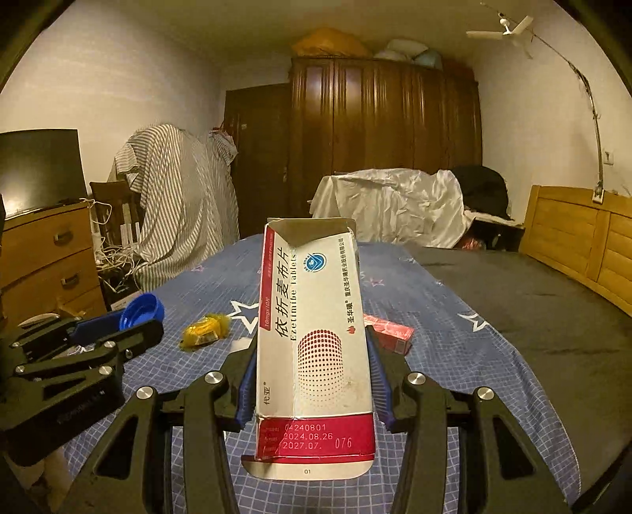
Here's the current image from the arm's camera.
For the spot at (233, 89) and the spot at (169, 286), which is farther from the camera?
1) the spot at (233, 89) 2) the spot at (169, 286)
1) the spot at (233, 89)
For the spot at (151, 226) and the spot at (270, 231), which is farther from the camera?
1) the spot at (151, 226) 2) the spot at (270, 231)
1) the spot at (151, 226)
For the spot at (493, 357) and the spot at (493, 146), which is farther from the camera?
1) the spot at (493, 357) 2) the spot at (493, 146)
2) the spot at (493, 146)
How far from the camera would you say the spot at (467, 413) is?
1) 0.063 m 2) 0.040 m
1) 0.063 m
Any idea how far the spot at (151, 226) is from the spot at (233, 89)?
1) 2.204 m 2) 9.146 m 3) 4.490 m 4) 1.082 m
1) 2.204 m
